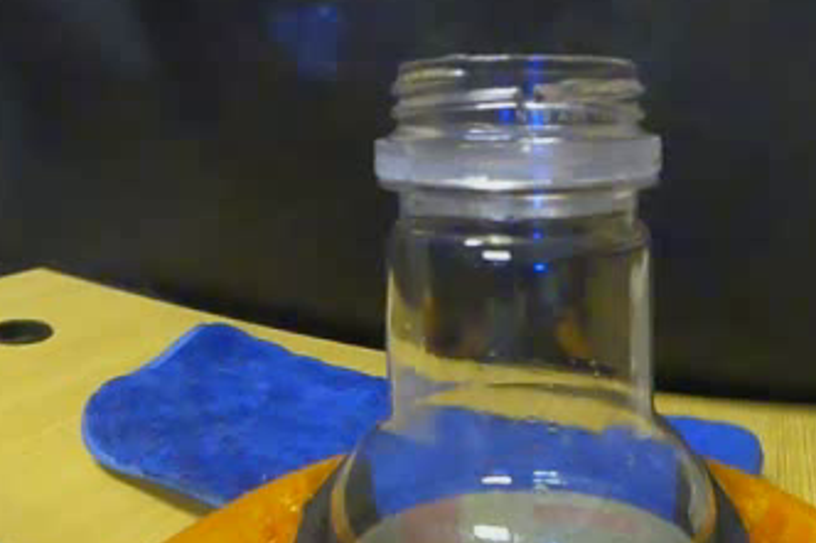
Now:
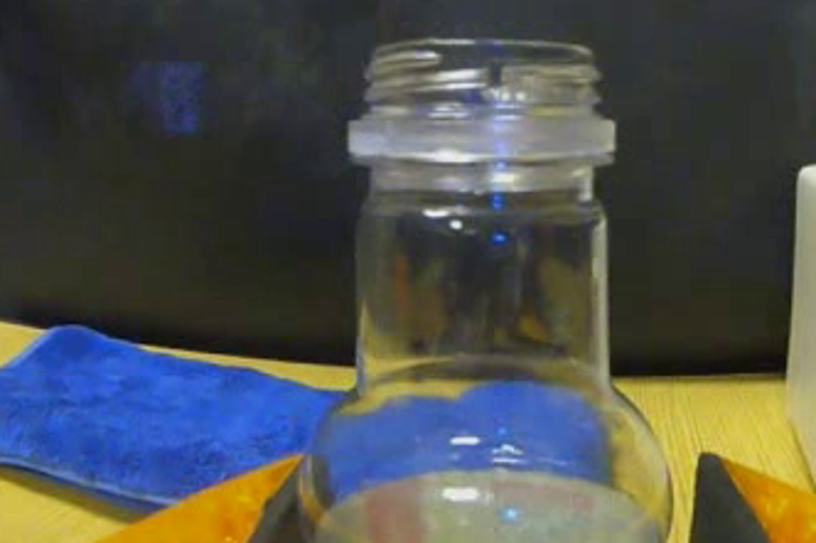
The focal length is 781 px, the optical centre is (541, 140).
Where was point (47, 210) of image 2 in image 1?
[196, 197]
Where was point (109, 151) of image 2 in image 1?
[265, 144]
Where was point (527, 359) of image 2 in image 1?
moved
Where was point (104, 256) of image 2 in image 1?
[253, 247]
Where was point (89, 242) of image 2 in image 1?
[239, 232]
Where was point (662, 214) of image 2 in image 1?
out of view
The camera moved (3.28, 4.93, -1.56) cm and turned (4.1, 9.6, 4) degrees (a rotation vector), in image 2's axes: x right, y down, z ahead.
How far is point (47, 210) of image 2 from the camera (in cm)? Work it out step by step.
Match in image 1: (196, 197)
Lens distortion: too large to triangulate
Depth ≈ 53.3 cm
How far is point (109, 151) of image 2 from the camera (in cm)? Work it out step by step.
Match in image 1: (265, 144)
Lens distortion: too large to triangulate
Depth ≈ 52.3 cm
